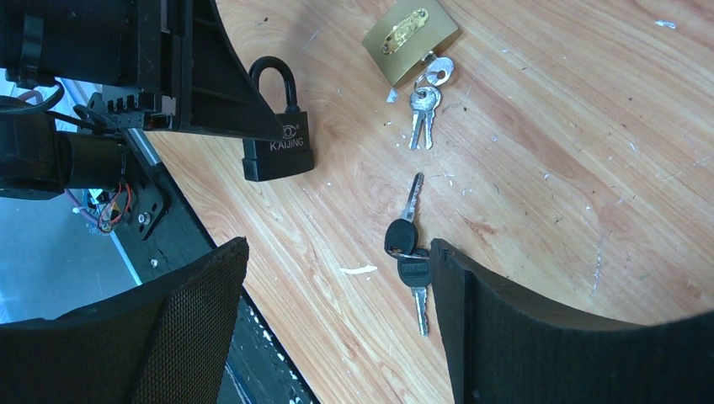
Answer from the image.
Q1. Which one is more in the foreground, the surface at (522,174) or the surface at (375,353)?
A1. the surface at (522,174)

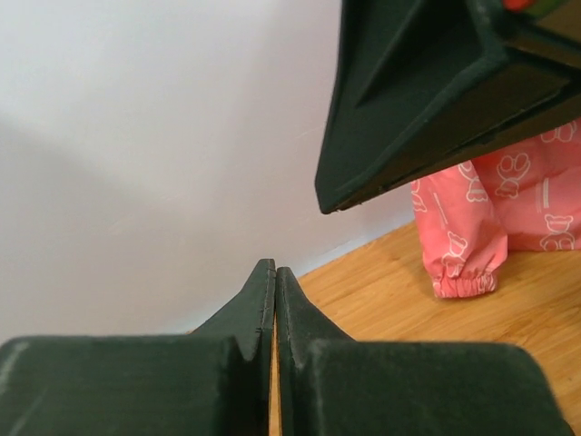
Q2. Which one is more in the foreground, the surface at (543,346) or the surface at (358,234)?
A2. the surface at (543,346)

